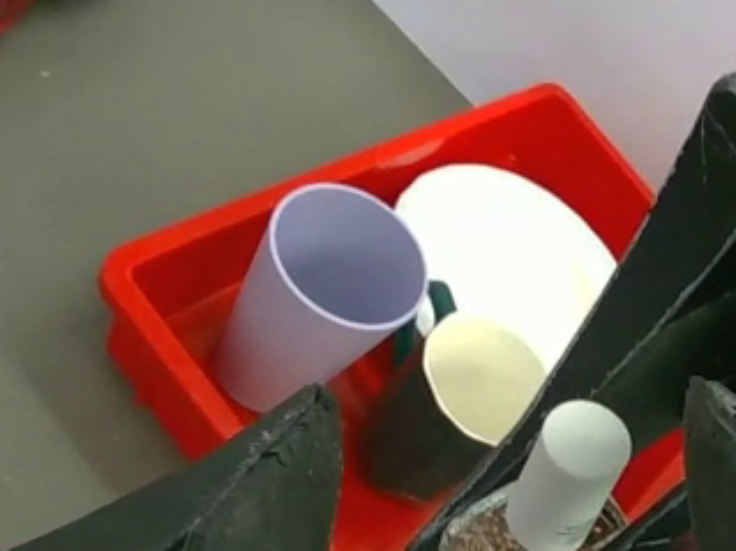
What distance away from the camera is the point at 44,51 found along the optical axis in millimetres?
623

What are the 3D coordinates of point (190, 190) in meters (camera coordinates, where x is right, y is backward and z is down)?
(-0.114, -0.613, -0.056)

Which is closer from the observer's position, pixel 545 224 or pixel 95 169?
pixel 95 169

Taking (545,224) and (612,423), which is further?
(545,224)

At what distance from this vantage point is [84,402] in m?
0.504

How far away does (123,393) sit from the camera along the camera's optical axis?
51.6cm

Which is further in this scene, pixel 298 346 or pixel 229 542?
pixel 298 346

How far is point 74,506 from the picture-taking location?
47.2 cm

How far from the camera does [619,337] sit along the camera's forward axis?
16.9cm

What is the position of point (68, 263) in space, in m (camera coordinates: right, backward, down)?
(-0.169, -0.545, -0.006)

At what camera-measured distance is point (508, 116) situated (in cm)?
69.5

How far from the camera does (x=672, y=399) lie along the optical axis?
0.624ft

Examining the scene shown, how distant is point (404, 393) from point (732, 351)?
30.9 cm

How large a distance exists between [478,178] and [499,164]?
3.45 inches

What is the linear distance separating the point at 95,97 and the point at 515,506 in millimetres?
527

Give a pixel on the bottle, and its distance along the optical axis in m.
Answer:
(568,466), 0.143 m

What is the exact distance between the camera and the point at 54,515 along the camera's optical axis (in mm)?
466

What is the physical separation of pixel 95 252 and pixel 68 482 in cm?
14.2
